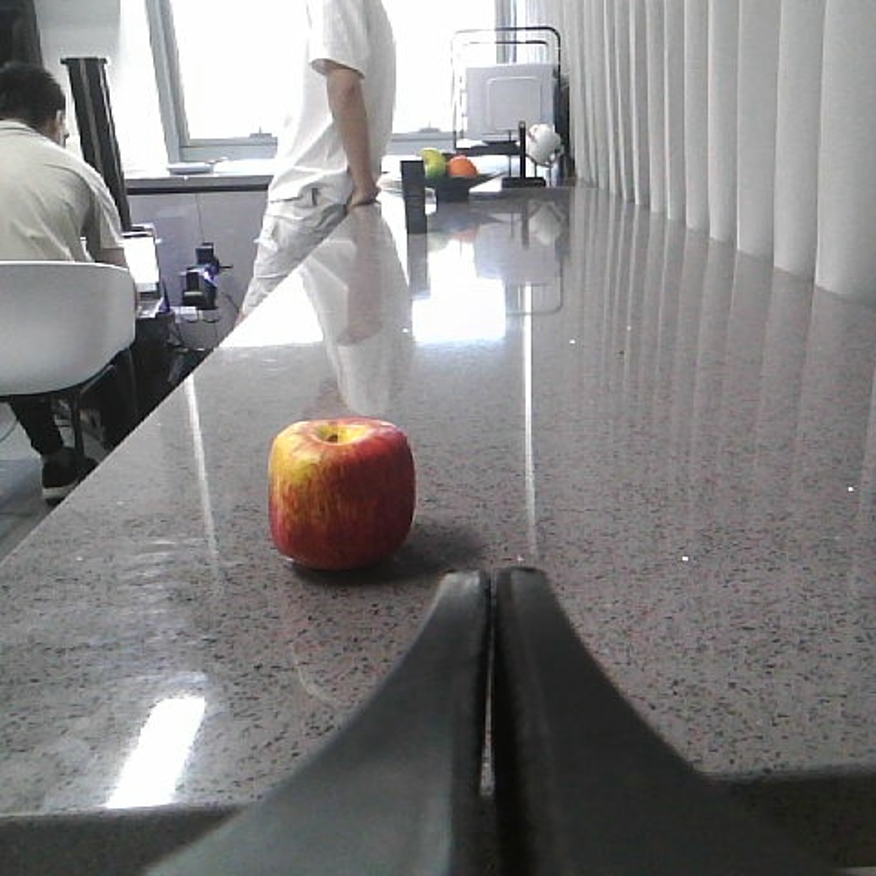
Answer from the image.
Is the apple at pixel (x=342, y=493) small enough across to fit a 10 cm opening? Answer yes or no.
Yes.

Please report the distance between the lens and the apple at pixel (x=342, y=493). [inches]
Approx. 15.8 in.

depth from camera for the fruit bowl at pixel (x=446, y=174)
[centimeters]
Approx. 239.1 cm.

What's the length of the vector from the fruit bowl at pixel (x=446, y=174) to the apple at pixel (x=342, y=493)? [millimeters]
Approx. 2098 mm.

